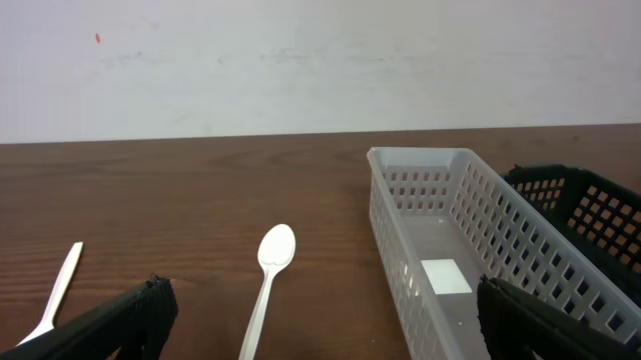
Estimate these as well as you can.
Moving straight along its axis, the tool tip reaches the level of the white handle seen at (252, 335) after 113 millimeters.
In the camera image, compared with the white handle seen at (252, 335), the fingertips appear higher.
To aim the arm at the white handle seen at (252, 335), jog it 57 millimeters left and 160 millimeters down.
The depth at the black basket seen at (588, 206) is 361 millimeters.
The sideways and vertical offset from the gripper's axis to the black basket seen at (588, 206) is 298 millimeters right and 113 millimeters down.
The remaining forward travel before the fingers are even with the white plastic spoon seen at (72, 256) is 189 millimeters.
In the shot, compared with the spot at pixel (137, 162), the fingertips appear lower.
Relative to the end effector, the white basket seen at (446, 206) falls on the right.
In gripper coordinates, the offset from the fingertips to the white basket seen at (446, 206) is 157 millimeters right, 139 millimeters down and 286 millimeters forward.
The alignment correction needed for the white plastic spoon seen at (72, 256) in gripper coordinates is 255 millimeters left and 141 millimeters down.
